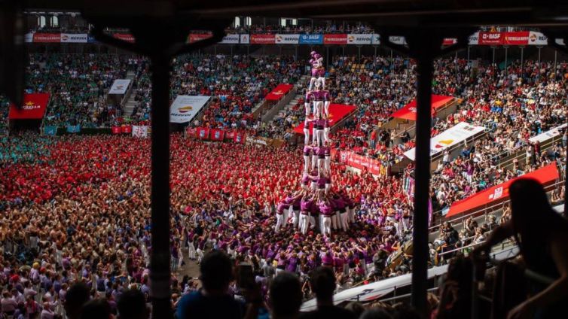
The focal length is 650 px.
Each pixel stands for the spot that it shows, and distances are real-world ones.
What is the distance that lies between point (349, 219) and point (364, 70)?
29529mm

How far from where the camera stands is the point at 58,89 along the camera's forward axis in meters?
59.3

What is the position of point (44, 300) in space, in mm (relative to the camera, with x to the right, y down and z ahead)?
(-5164, 3050, 14055)

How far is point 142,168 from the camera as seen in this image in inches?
1345

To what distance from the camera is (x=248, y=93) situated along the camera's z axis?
54875mm

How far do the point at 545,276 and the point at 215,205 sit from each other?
2298cm

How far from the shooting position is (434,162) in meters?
32.2

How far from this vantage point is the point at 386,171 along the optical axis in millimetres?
31484

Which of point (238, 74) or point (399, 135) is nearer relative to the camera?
point (399, 135)

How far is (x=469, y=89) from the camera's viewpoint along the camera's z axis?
132 feet

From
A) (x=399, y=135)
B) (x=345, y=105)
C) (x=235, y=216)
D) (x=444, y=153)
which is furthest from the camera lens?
(x=345, y=105)

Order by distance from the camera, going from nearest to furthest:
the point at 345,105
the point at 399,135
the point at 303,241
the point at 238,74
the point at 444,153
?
the point at 303,241 → the point at 444,153 → the point at 399,135 → the point at 345,105 → the point at 238,74

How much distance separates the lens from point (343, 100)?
47875 millimetres

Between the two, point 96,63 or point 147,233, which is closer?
point 147,233

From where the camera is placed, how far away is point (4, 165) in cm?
3556

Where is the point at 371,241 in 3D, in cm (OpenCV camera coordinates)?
(287, 269, 2144)

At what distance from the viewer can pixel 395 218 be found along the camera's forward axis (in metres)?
22.4

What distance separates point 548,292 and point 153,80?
384 centimetres

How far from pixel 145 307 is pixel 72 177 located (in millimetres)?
28462

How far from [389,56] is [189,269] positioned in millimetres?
34905

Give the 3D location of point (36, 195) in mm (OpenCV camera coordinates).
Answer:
(-10544, 1525, 27734)

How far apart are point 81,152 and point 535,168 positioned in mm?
26875

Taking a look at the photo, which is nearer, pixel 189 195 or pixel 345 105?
pixel 189 195
